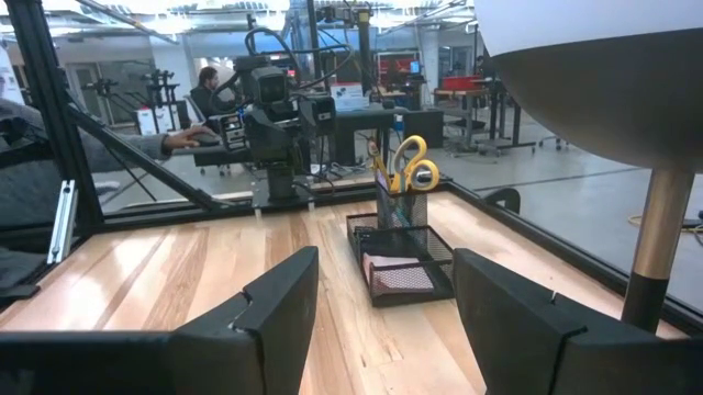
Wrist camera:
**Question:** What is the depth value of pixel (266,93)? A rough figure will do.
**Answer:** 55 centimetres.

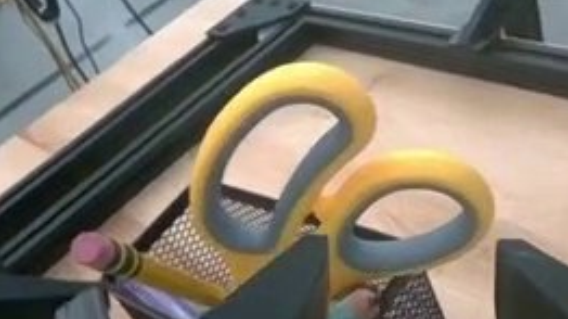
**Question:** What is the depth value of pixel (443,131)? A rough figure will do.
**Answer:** 40 centimetres.

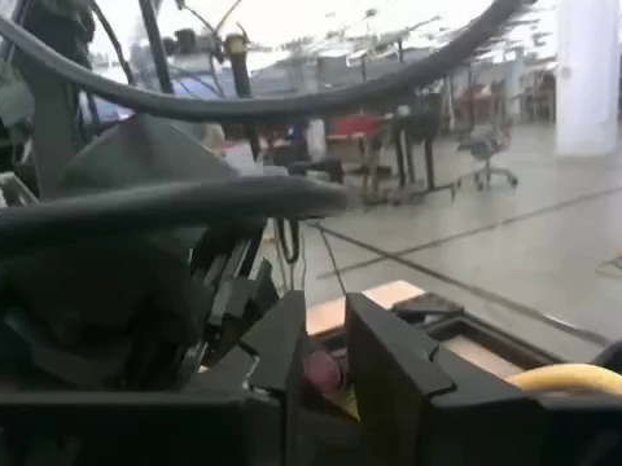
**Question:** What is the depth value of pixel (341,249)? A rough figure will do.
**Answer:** 368 centimetres.

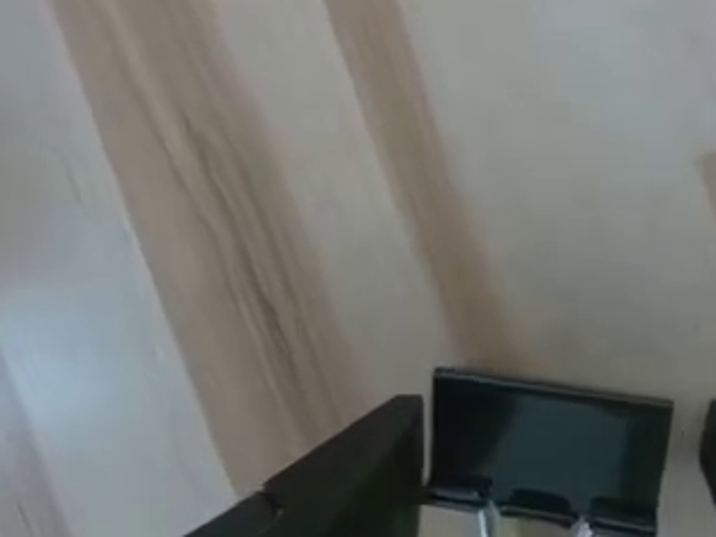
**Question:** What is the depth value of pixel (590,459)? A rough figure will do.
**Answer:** 10 centimetres.

